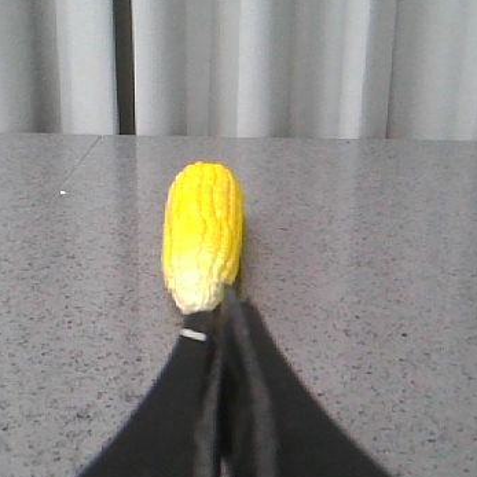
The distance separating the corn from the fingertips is 29.4 centimeters.
